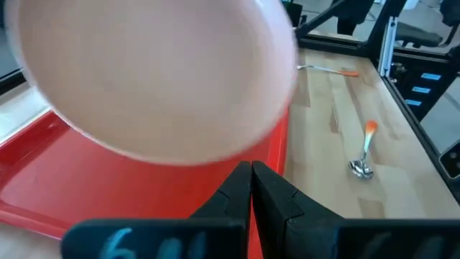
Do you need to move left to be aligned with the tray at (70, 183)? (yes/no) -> yes
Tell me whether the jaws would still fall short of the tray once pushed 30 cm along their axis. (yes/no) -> no
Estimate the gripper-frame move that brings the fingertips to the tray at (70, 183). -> 20.3 cm left, 9.7 cm down and 14.2 cm forward
